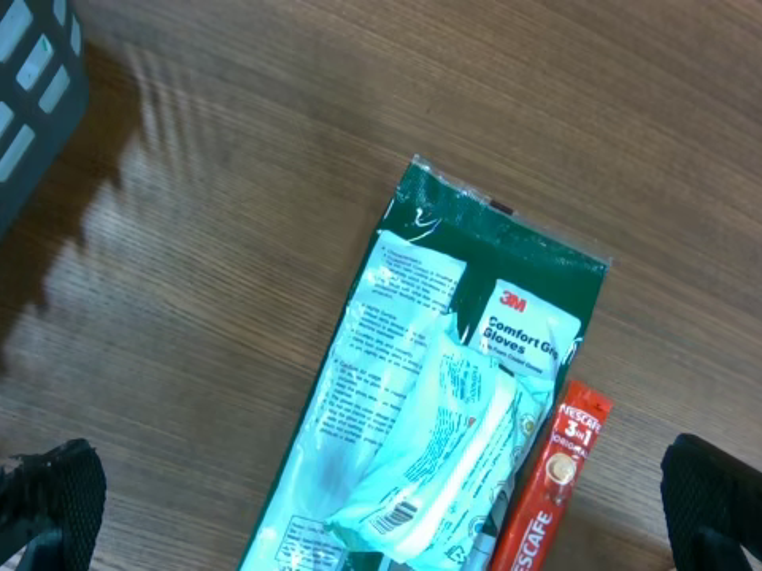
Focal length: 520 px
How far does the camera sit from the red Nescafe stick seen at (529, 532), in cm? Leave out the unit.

28.5

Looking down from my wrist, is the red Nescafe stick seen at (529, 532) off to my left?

no

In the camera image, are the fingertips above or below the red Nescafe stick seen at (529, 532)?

above

